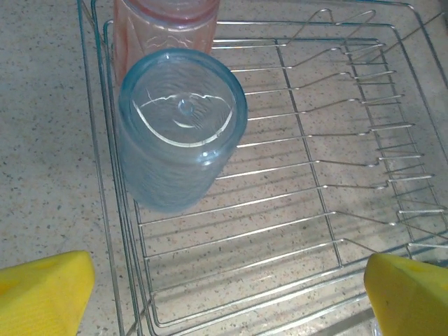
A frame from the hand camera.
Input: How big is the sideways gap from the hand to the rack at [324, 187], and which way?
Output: Right: 0.119 m.
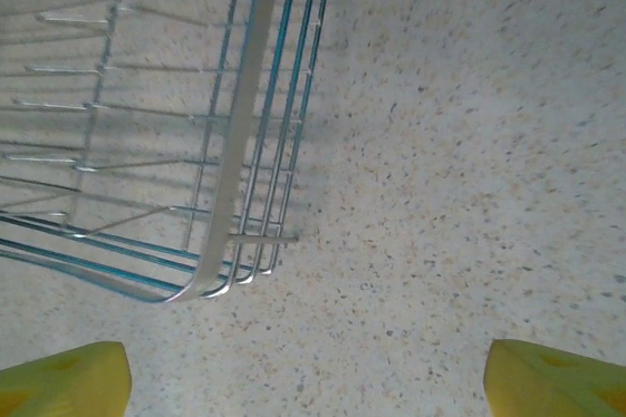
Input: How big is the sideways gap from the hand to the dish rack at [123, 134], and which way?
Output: Left: 0.142 m.
